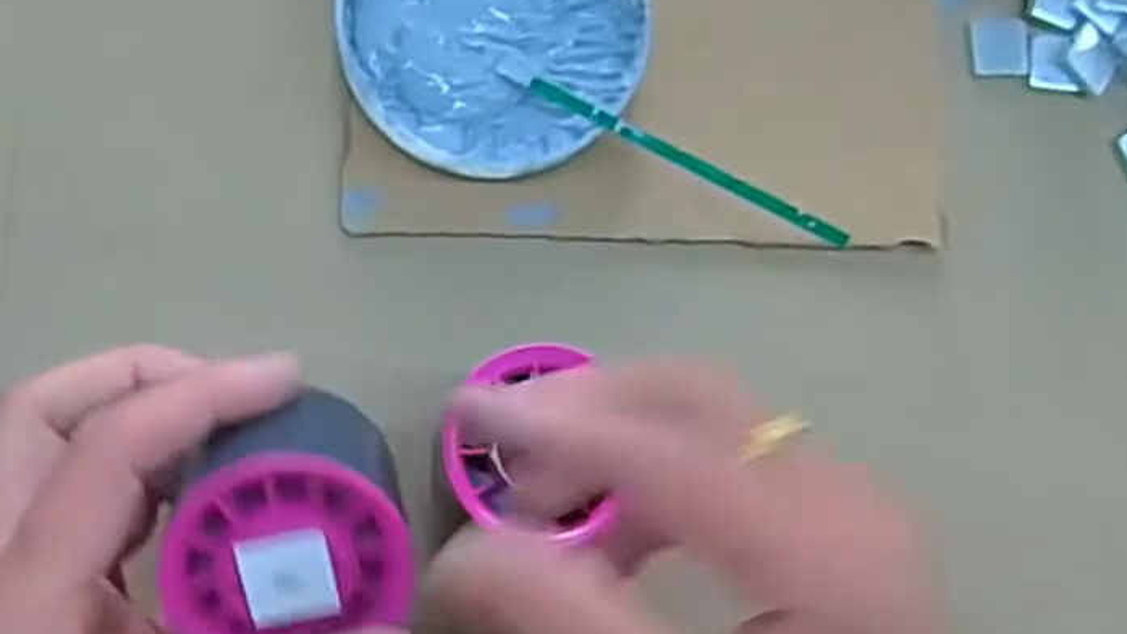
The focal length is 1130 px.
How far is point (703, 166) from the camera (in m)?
0.35
